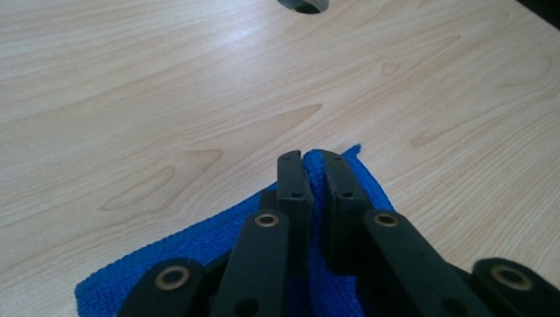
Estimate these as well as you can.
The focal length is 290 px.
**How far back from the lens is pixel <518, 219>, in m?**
0.169 metres

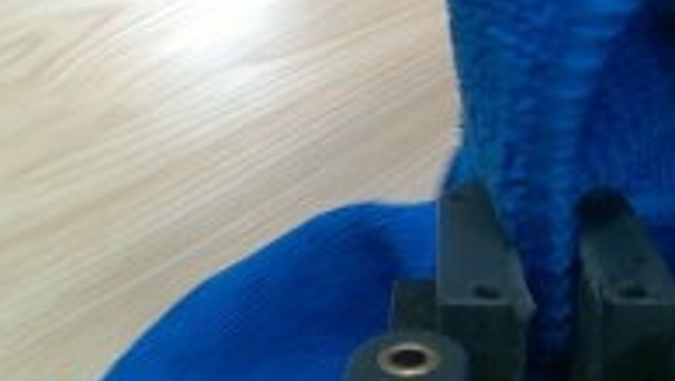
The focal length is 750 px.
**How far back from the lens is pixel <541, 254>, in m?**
0.089 metres

